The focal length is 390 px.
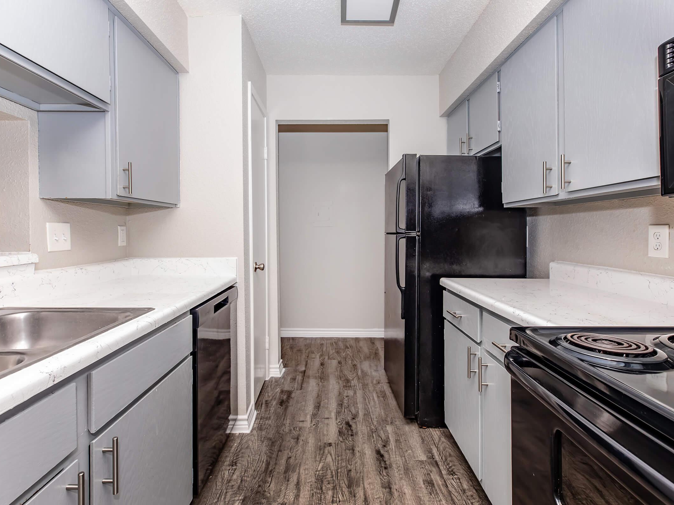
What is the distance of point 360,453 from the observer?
1.99 metres

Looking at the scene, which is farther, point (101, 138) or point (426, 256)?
point (426, 256)

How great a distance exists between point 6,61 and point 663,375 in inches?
68.9

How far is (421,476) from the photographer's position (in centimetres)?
180

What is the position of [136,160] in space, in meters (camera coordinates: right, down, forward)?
(-0.90, -0.41, 1.75)

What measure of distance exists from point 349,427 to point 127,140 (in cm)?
188

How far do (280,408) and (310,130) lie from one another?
279 centimetres

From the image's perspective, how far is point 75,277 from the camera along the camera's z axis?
170 cm

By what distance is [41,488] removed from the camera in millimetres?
719

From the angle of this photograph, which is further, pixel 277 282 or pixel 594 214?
pixel 277 282

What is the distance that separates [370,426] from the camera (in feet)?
7.41

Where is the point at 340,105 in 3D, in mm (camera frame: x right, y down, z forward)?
(26, -1147, 3036)

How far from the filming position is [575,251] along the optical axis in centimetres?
188

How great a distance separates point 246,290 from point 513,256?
1.54 meters

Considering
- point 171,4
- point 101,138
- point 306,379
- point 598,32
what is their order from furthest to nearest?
point 306,379 > point 171,4 > point 101,138 > point 598,32

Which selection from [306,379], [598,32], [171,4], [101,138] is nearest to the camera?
[598,32]

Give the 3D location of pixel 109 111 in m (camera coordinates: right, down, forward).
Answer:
(-0.93, -0.57, 1.58)

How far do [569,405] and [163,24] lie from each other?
2198mm

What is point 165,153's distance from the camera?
79.6 inches

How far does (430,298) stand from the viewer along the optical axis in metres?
2.21

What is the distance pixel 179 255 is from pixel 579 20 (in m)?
2.13

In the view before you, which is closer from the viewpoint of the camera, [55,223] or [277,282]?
[55,223]

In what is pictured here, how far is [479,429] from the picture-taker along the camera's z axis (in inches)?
63.6
